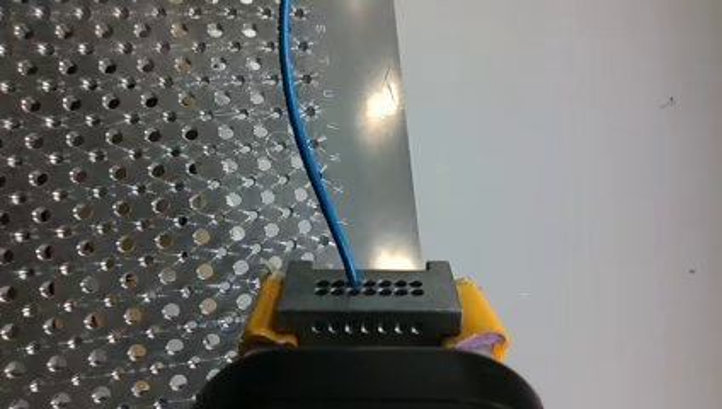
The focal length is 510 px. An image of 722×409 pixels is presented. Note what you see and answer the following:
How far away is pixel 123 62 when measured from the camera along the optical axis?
28.9 cm

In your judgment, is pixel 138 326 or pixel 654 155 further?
pixel 654 155

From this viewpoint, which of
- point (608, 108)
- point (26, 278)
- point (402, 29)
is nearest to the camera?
point (26, 278)

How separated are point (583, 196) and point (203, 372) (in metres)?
0.275

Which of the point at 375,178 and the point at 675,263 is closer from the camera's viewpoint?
the point at 375,178

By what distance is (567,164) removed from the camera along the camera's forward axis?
36.1cm

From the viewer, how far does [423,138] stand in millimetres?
335

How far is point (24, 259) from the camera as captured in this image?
0.273m

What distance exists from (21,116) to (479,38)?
0.280 meters

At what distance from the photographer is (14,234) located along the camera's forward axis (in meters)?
0.272

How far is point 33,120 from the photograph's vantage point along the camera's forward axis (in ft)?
0.907

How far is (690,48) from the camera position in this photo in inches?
15.41

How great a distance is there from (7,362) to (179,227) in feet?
0.362

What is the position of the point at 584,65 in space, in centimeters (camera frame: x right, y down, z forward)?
(15.8, -10.9, 36.7)

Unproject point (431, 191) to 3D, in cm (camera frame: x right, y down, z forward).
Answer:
(4.5, -1.8, 33.5)

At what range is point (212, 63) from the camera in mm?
301

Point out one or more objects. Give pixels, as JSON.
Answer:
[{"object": "cable", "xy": [309, 157]}]

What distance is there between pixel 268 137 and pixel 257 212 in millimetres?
45
